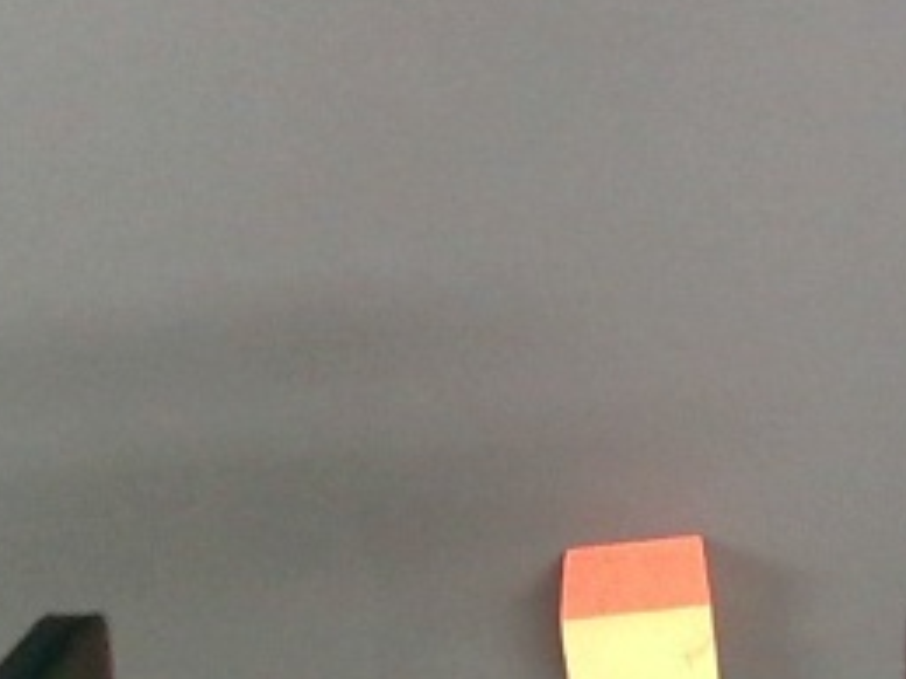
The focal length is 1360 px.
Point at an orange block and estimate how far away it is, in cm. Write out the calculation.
Pixel: (638, 600)
Opposite edges: (564, 655), (714, 639)
Apparent size = √((714 - 564)² + (655 - 639)²) = 151 px
True size ≈ 6.1 cm
Depth = focal length × true size / apparent size = 1360 × 6.1 / 151 = 54.9 cm
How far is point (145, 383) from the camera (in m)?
0.583
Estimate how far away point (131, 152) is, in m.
0.561
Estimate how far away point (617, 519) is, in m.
0.590
